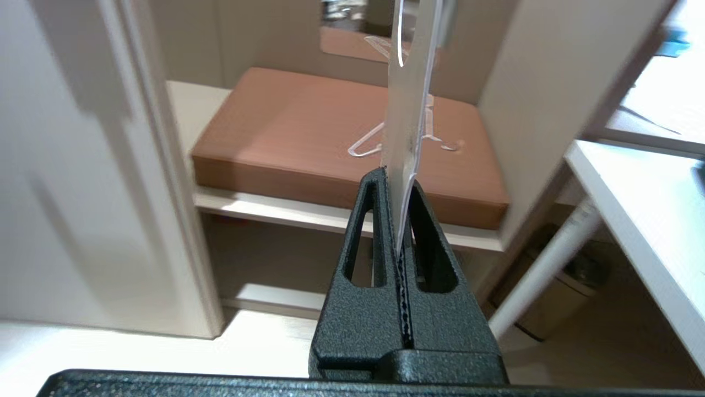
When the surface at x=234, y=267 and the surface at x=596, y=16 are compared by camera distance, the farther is the surface at x=234, y=267.
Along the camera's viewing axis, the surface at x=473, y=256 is 35.7 in out.
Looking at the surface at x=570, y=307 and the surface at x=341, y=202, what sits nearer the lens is the surface at x=341, y=202.
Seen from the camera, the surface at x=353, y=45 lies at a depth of 39.4 in.
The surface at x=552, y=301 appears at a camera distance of 38.9 in.
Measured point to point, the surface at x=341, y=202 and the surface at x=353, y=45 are 19.2 in apart.
